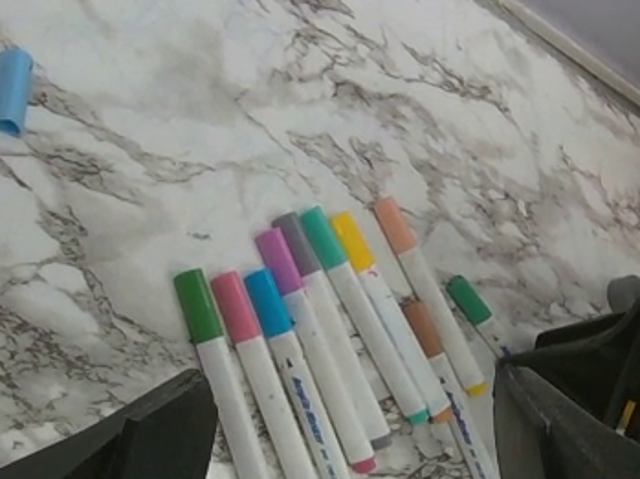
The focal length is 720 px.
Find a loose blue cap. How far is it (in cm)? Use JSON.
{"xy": [10, 90], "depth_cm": 26.1}
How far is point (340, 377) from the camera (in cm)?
33.8
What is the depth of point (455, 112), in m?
0.46
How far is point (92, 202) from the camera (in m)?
0.28
